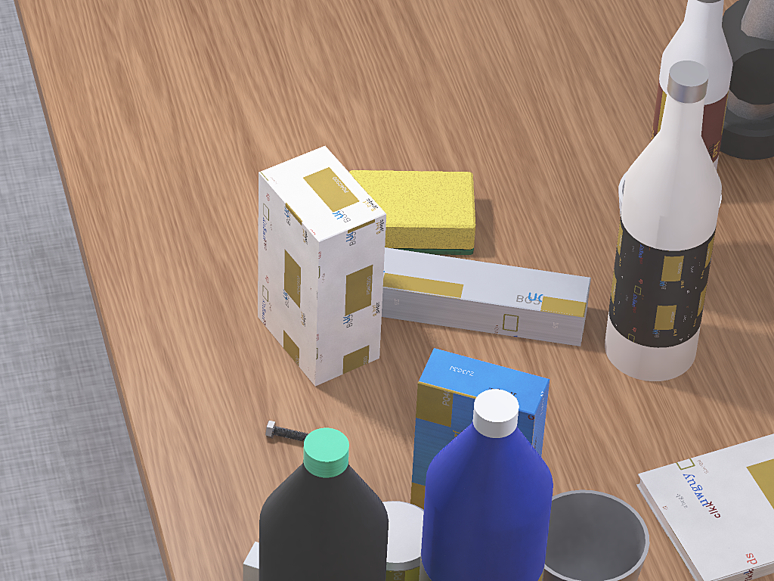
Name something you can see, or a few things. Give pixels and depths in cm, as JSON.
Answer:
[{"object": "bottle", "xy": [665, 240], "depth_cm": 233.3}, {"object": "bolt", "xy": [283, 432], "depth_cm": 238.2}]

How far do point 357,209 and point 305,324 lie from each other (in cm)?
11.7

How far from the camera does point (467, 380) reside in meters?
2.196

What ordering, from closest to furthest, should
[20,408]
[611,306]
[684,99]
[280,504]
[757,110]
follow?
1. [280,504]
2. [684,99]
3. [611,306]
4. [757,110]
5. [20,408]

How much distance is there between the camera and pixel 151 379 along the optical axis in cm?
242.9

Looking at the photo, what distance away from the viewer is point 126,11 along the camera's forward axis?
2754mm

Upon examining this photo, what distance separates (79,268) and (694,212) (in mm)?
1523

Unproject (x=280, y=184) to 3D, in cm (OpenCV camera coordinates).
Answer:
(-8.4, -8.3, 235.5)

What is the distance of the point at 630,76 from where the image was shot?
8.906 feet

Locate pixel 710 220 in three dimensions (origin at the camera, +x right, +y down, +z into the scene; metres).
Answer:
(0.254, -0.055, 2.336)

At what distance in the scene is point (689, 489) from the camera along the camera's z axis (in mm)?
2347

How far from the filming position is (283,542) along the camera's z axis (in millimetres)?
1997

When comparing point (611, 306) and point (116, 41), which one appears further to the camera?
point (116, 41)

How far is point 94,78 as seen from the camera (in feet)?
8.815

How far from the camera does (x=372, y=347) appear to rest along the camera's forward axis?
8.000ft

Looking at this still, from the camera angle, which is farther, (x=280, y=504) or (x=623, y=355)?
(x=623, y=355)

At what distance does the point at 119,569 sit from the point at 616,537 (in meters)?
1.234

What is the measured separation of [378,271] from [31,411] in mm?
1238
